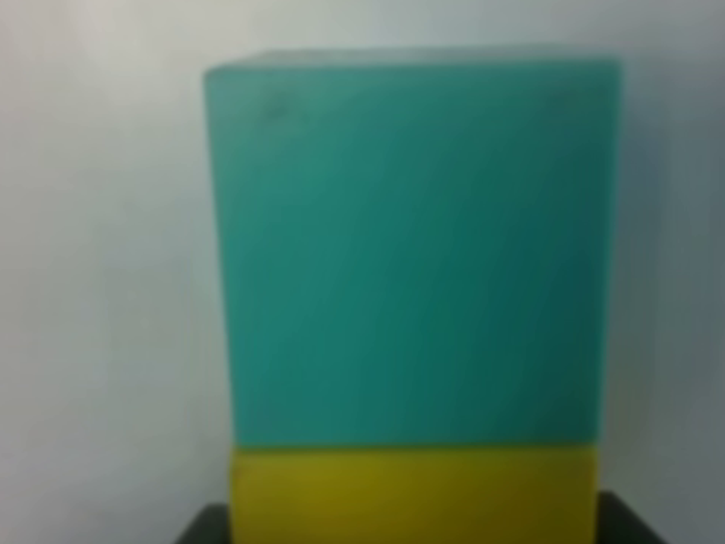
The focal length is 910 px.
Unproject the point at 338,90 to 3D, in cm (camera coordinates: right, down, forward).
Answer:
(-0.2, -1.8, 9.4)

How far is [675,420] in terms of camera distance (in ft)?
0.453

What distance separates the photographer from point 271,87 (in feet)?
0.309

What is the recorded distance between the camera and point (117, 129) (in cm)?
13.2

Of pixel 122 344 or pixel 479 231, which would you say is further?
pixel 122 344

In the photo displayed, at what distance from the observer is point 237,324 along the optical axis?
101 millimetres

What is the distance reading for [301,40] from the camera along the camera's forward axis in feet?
0.425

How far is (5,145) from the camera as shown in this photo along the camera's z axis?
0.133m

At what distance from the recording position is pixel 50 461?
14.3 cm

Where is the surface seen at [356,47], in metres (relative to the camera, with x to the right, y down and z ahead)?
(-0.001, -0.031, 0.129)

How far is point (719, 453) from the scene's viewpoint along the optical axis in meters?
0.140

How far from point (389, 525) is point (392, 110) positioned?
0.047 metres

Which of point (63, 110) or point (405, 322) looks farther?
point (63, 110)

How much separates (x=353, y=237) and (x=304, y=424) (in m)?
0.022

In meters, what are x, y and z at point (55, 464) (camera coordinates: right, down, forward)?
(-0.048, 0.030, 0.143)

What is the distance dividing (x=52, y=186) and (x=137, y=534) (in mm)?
56

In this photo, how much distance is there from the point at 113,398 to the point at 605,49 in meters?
0.089

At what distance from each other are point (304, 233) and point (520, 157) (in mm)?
24

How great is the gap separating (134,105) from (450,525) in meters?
0.072

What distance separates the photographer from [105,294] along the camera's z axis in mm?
137
